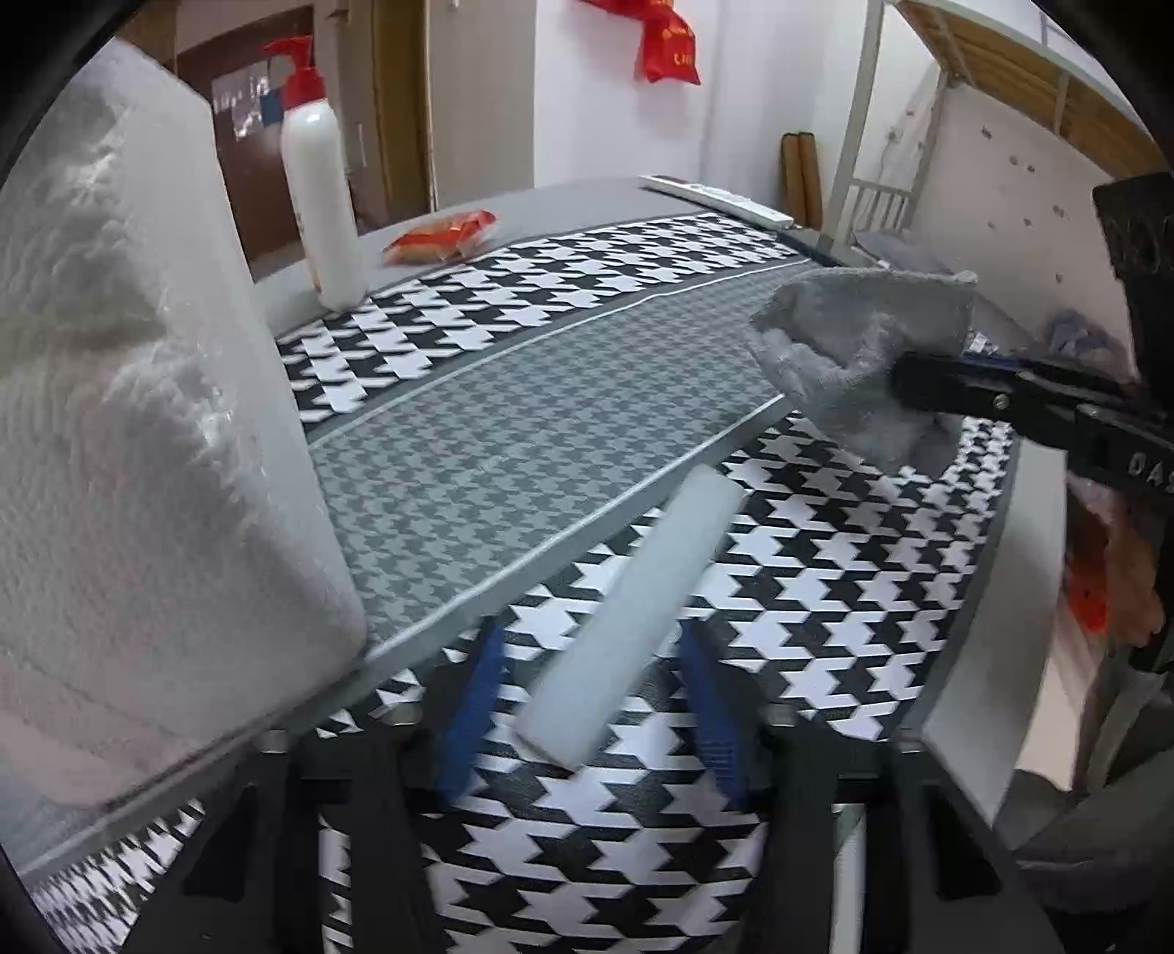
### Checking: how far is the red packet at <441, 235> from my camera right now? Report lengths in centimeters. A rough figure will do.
Roughly 27 centimeters from the viewpoint.

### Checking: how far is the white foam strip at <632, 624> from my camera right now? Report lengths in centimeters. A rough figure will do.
Roughly 13 centimeters from the viewpoint.

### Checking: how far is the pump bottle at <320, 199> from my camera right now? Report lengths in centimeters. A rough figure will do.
Roughly 18 centimeters from the viewpoint.

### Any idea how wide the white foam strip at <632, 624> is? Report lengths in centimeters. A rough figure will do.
About 2 centimeters across.

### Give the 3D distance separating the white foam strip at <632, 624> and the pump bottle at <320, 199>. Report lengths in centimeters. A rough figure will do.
The distance is about 28 centimeters.

